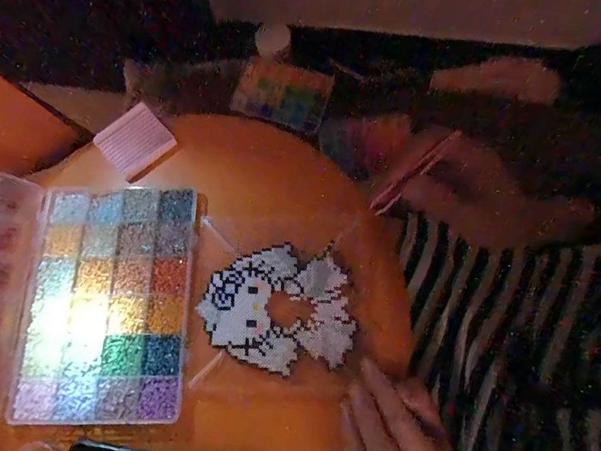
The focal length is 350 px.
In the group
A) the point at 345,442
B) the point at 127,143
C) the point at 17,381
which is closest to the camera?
the point at 345,442

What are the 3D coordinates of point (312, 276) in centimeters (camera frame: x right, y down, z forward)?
(1.0, 4.2, 28.8)

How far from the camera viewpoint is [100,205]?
0.311m

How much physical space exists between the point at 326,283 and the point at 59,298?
0.219 m

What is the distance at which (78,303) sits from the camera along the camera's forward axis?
0.287 meters

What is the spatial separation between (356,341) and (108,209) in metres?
0.240

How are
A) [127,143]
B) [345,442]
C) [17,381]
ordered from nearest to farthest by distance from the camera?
[345,442] < [17,381] < [127,143]

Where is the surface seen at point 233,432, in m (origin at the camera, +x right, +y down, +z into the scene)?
(-0.049, 0.153, 0.258)

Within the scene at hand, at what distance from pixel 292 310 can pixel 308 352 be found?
3.4cm

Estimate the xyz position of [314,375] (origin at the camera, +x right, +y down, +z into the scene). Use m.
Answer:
(0.011, 0.115, 0.267)

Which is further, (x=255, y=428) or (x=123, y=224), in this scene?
(x=123, y=224)

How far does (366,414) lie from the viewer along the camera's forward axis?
0.834 feet

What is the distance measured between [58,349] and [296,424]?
0.643ft

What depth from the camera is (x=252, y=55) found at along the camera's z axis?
0.278m

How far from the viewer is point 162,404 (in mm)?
265

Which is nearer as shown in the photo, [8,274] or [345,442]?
[345,442]

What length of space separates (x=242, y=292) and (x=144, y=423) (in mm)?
118

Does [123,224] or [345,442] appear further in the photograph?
[123,224]

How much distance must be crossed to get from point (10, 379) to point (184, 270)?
5.96 inches

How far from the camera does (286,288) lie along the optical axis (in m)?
0.287

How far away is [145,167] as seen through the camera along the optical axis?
329 mm

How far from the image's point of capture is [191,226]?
0.304m

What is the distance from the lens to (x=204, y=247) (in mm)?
299
